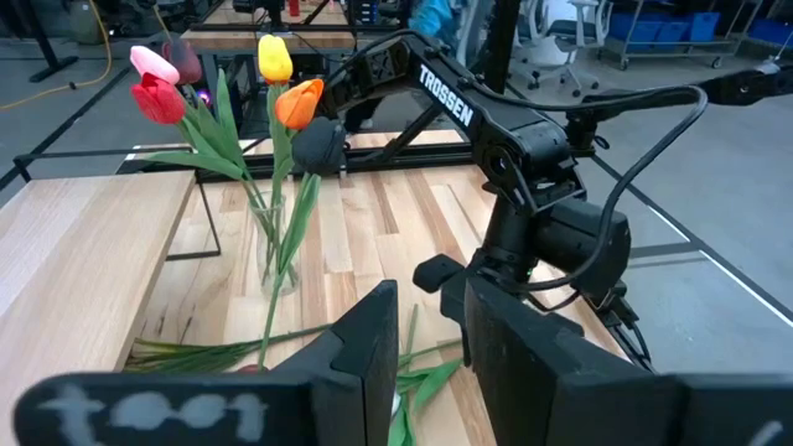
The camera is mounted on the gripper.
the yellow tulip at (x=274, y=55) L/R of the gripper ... Left.
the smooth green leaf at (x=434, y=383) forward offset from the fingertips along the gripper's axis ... 27.5cm.
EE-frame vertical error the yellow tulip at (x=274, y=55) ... Up 8.2cm.
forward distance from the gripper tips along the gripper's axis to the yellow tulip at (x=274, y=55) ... 36.2cm.
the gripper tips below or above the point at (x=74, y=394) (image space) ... Above.
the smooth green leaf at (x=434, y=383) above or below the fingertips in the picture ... Below.
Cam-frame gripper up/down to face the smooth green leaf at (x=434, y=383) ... Down.
